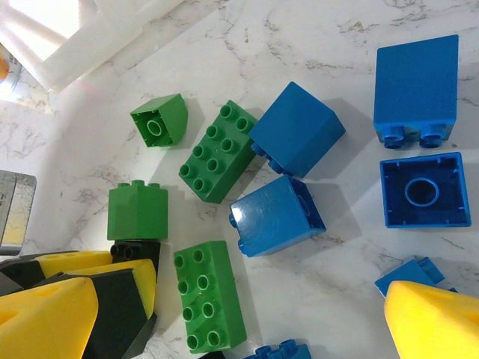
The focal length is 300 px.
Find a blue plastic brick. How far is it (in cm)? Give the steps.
Position in the image: (415, 85)
Edge pixels: (414, 141), (417, 41)
Size in pixels = √((417 − 414)² + (141 − 41)²) = 100 px
Physical size ≈ 4.7 cm
Depth = focal length × physical size / size in pixels = 300 × 4.7 / 100 = 14.1 cm
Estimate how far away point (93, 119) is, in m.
0.306
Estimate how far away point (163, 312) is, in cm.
22.0
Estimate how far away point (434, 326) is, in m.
0.072
